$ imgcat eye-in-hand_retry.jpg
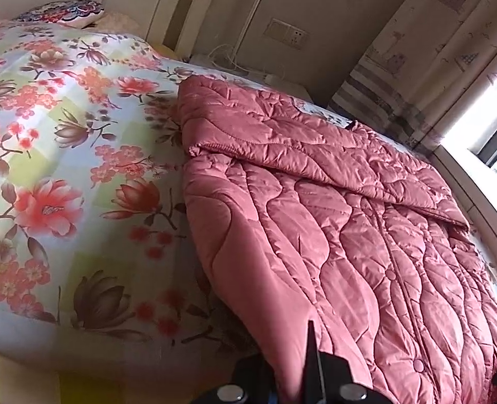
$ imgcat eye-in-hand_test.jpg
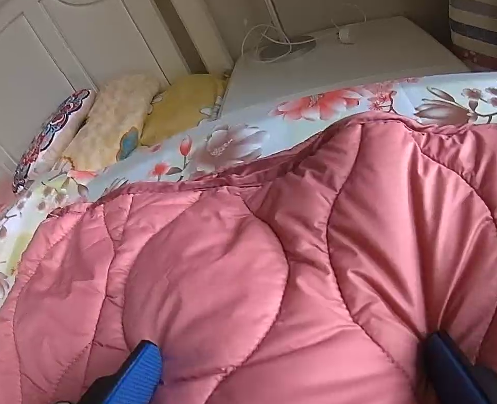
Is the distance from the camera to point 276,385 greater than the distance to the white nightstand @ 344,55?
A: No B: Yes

A: No

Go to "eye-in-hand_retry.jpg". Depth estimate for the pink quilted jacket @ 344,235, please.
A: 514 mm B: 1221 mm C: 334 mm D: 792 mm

C: 334 mm

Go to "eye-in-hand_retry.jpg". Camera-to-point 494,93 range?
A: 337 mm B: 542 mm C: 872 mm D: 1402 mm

C: 872 mm

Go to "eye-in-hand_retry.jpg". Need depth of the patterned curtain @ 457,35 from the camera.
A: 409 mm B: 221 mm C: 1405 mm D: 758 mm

D: 758 mm

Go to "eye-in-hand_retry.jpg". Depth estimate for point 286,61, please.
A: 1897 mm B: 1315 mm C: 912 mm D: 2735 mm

B: 1315 mm

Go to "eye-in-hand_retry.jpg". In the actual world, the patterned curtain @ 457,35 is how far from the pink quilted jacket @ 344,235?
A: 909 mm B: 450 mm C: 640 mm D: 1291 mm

A: 909 mm

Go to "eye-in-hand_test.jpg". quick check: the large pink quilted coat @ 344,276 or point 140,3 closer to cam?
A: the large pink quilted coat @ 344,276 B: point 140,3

A: the large pink quilted coat @ 344,276

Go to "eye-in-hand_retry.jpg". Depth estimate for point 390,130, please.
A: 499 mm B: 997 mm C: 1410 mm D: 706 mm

B: 997 mm

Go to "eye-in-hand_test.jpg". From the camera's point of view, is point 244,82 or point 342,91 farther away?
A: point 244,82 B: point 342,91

A: point 244,82

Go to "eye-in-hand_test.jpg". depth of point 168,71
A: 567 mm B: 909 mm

B: 909 mm

